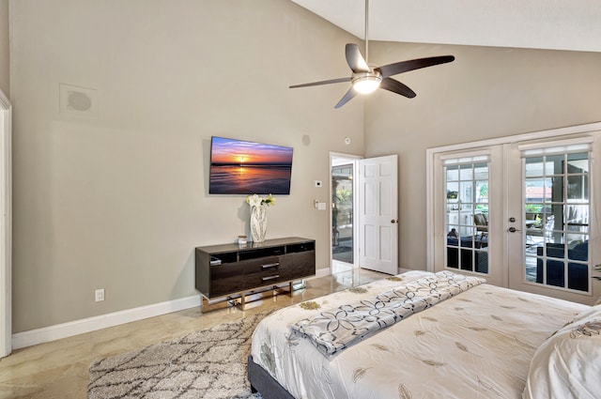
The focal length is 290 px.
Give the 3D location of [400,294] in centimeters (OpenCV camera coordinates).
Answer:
(68, 65, 200)

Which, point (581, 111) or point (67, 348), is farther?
point (581, 111)

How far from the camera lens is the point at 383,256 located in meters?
5.06

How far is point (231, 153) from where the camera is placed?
378 centimetres

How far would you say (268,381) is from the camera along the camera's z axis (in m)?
1.67

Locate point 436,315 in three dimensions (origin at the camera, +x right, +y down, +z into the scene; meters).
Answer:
(0.81, 0.70, 1.75)

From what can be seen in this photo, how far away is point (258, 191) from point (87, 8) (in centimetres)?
262

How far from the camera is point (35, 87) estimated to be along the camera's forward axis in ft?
8.75

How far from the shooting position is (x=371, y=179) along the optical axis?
5242 millimetres

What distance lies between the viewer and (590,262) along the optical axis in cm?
320

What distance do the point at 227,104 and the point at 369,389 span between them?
11.6 feet

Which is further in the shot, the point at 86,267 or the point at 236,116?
the point at 236,116

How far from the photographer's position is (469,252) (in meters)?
4.18

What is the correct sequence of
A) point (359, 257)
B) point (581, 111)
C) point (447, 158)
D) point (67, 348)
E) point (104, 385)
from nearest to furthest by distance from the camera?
point (104, 385), point (67, 348), point (581, 111), point (447, 158), point (359, 257)

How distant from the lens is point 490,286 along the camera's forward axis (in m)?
2.35

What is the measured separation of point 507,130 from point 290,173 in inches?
115

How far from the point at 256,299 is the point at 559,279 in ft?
11.9

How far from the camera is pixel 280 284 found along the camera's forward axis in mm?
4012

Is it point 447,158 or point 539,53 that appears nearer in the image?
point 539,53

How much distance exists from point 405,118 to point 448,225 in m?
1.84

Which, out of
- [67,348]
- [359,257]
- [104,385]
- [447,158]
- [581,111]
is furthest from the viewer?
[359,257]

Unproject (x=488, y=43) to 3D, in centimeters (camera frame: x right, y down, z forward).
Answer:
(208, -172, 324)

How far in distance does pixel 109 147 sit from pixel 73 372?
6.62 feet
